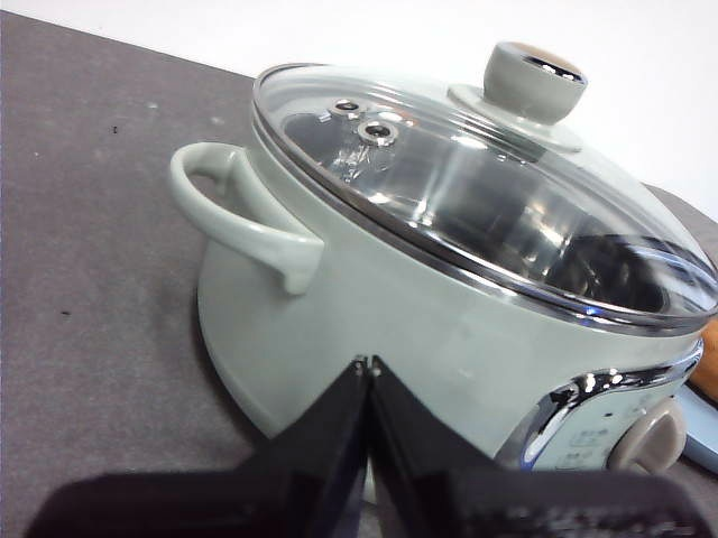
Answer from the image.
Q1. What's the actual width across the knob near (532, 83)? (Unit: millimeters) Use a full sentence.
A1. The breadth of the knob near (532, 83) is about 44 millimeters.

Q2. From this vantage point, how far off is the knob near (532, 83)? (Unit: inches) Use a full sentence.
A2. The knob near (532, 83) sits 8.8 inches from the camera.

